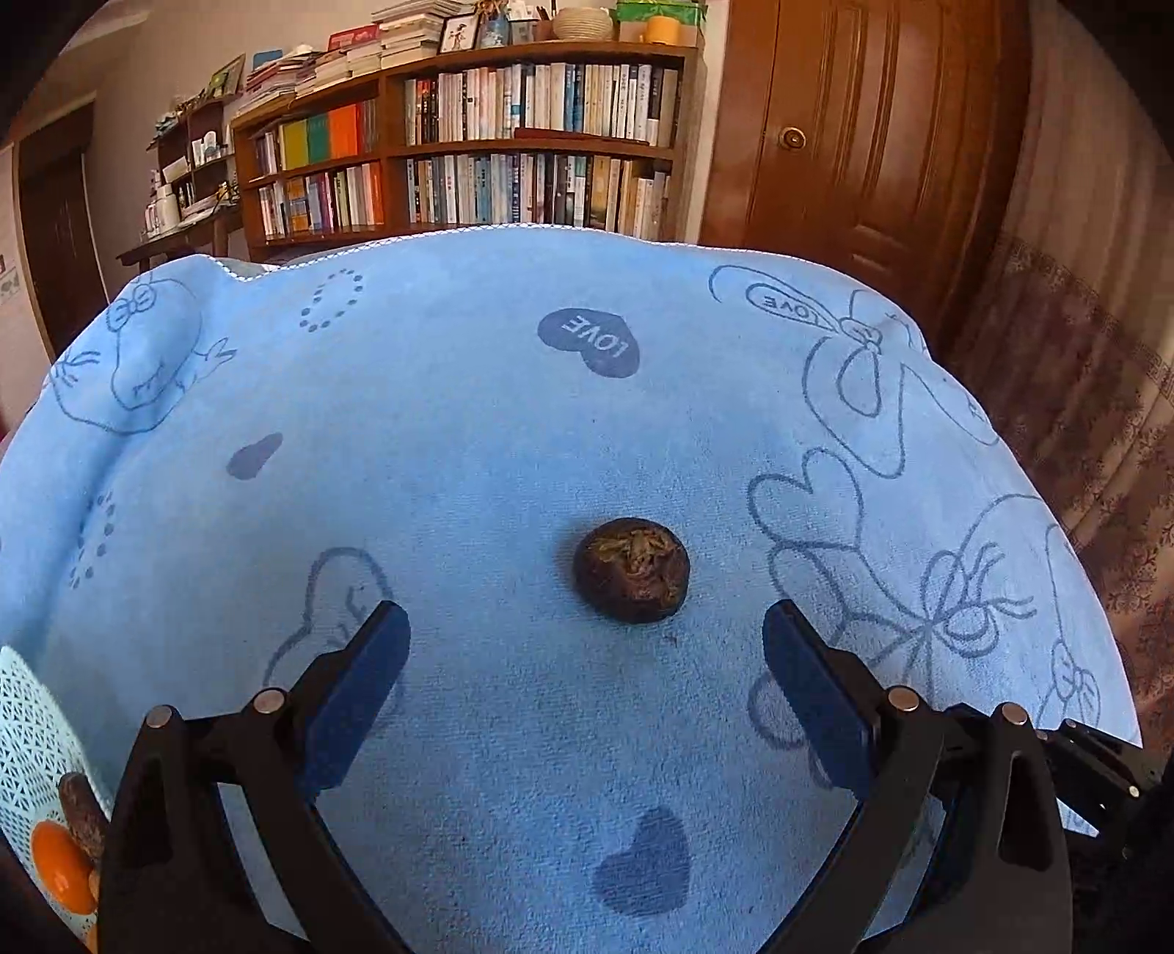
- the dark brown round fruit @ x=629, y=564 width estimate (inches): 1.7
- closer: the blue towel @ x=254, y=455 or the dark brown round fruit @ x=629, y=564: dark brown round fruit
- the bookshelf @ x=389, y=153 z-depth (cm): 95.3
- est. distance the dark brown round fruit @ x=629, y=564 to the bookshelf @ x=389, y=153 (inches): 54.2
